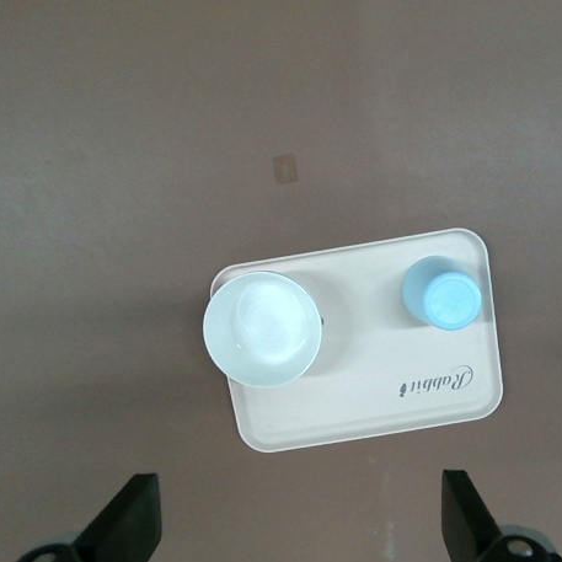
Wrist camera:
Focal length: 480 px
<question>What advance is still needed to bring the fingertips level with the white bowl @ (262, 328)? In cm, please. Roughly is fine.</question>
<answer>36 cm</answer>
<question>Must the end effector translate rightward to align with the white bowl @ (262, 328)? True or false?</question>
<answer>False</answer>
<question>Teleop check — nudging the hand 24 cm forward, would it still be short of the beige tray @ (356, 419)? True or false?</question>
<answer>True</answer>
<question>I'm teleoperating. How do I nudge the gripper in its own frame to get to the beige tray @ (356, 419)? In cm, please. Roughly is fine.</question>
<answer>4 cm to the right; 11 cm down; 38 cm forward</answer>
